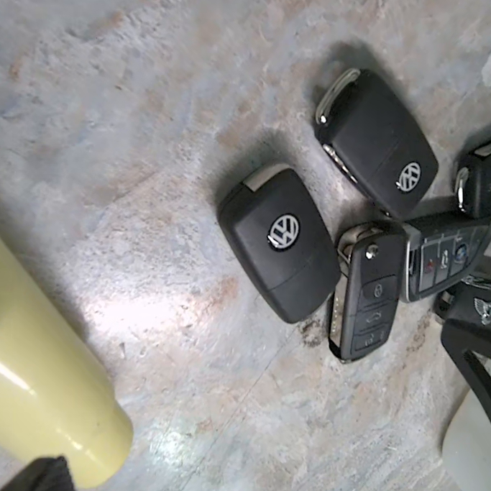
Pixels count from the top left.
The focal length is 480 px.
Q: Not the length, the width: how wide is the car key located at column 372, row 138, in millimeters? Reply in plain English.
A: 35 millimetres
